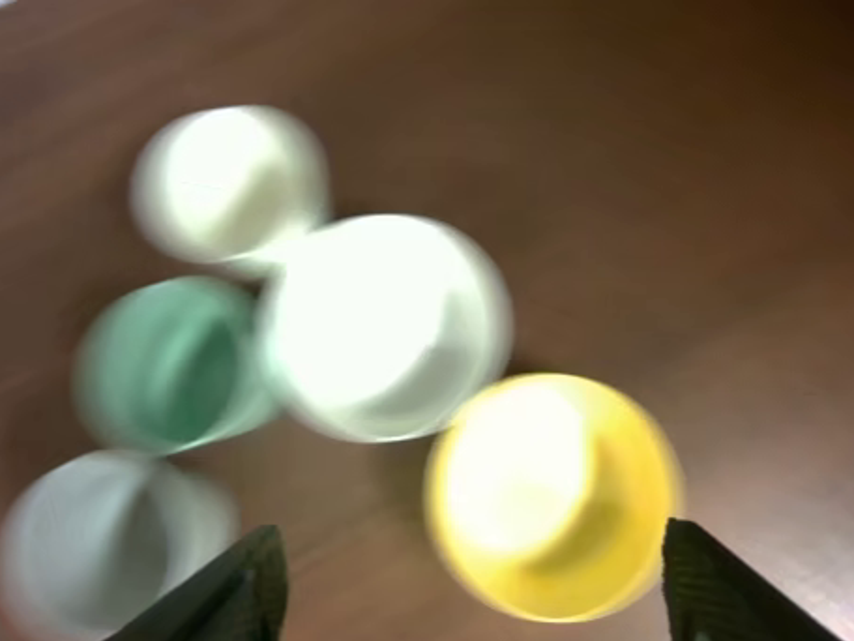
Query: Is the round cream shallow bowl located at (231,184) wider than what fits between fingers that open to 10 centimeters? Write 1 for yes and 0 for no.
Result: 0
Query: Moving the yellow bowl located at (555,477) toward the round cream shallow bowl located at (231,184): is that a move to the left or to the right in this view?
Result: left
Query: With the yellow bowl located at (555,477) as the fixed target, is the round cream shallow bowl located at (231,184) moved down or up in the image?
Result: down
